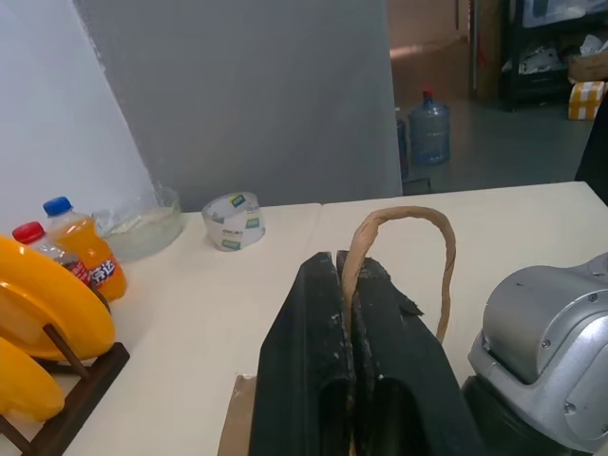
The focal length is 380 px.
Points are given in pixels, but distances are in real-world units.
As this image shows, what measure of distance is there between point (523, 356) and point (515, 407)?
2.5 cm

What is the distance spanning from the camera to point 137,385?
1.277 ft

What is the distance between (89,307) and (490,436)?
32.6cm

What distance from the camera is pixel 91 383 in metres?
0.38

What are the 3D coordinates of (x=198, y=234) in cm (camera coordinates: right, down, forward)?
(-18.3, 0.9, 65.3)

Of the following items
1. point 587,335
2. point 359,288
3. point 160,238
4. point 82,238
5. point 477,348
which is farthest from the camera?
point 160,238

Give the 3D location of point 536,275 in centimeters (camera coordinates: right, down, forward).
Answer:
(11.9, 2.4, 18.9)

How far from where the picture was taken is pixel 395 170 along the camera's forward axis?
779 mm

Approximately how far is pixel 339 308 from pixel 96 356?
16.59 inches

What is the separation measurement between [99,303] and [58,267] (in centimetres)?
4.8

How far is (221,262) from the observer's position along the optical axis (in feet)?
1.83

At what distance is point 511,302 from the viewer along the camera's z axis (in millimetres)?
186

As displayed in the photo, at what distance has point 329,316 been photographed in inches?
2.58

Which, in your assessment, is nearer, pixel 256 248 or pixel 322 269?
pixel 322 269

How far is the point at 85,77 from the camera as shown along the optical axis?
2.198 ft

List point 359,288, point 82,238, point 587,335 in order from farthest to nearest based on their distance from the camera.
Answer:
point 82,238
point 587,335
point 359,288

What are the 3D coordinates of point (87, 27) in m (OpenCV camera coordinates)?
(-0.388, -0.365, 0.668)

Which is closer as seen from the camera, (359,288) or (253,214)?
(359,288)

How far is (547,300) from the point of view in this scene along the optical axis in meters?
0.17

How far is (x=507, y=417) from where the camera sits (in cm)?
17.9

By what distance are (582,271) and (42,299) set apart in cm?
40.2

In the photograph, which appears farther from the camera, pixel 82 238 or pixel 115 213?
pixel 115 213

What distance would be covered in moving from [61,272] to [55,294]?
0.02 metres
